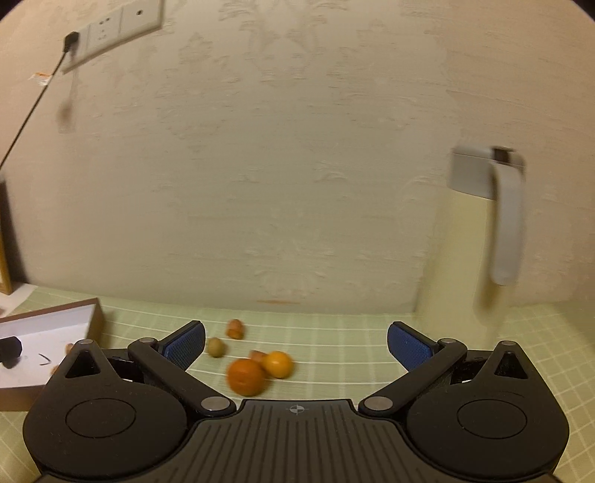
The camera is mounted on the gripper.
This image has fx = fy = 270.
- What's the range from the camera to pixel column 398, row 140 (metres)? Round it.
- ~0.35 metres
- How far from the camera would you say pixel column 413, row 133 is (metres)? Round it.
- ~0.34 metres
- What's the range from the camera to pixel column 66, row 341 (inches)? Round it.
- ~13 inches
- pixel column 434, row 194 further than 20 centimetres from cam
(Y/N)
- Y
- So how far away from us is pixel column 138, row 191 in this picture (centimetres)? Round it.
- ~41 centimetres
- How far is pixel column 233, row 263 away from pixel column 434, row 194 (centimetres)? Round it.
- ~33 centimetres
